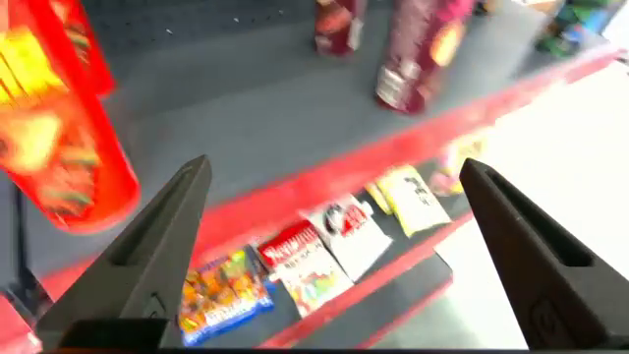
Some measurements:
(1) What is the depth value of the red can near [59, 117]? Give it in centimetres. No need to be exact. Tell me briefly.
Solution: Relative to the camera, the red can near [59, 117] sits at a depth of 17 centimetres.
(2) What is the depth value of the spot at pixel [300, 327]? Give it in centimetres. No need to be exact. Tell me briefly.
Solution: Relative to the camera, the spot at pixel [300, 327] sits at a depth of 60 centimetres.
(3) What is the depth value of the spot at pixel [404, 307]? Give it in centimetres. No need to be exact. Tell me briefly.
Solution: Relative to the camera, the spot at pixel [404, 307] sits at a depth of 106 centimetres.
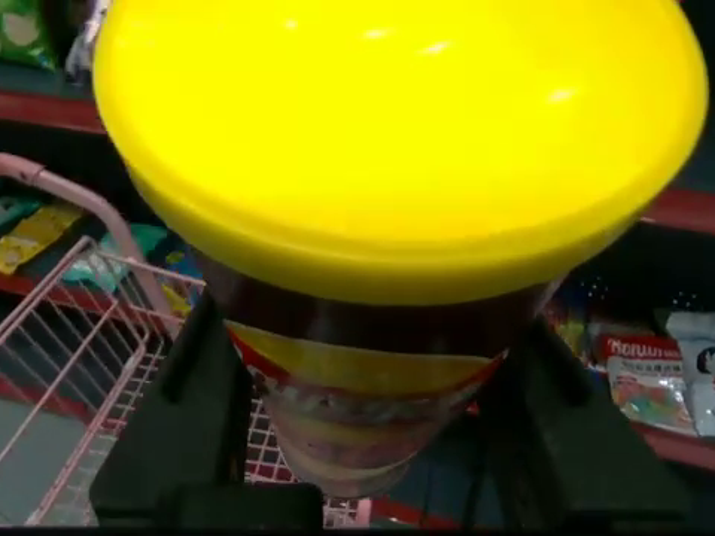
(4) What is the depth value of the spot at pixel [678, 209]? Give it in centimetres. No need to be exact. Tell me briefly.
Solution: Relative to the camera, the spot at pixel [678, 209] sits at a depth of 56 centimetres.
(5) What is the depth value of the spot at pixel [580, 283]? Give it in centimetres. No need to be exact. Tell me briefly.
Solution: Relative to the camera, the spot at pixel [580, 283] sits at a depth of 100 centimetres.
(6) What is the depth value of the spot at pixel [2, 137]? Give it in centimetres. No need to be exact. Tell me briefly.
Solution: Relative to the camera, the spot at pixel [2, 137] sits at a depth of 110 centimetres.
